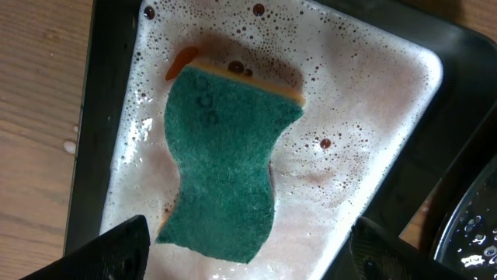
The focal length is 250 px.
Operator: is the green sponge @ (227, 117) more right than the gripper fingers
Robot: No.
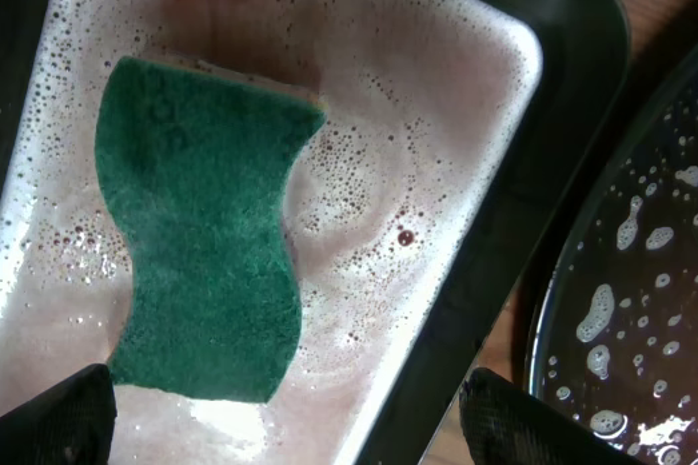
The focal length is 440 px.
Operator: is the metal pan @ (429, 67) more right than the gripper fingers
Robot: Yes.
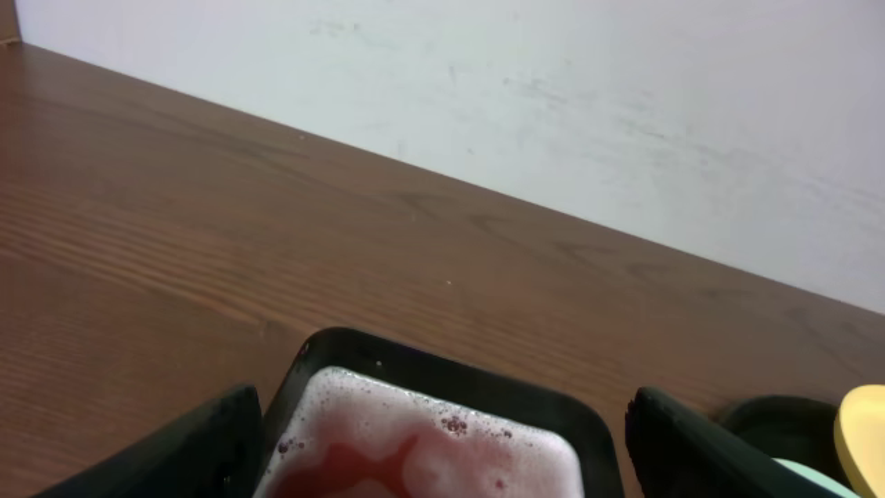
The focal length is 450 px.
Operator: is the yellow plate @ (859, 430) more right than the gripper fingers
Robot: Yes.
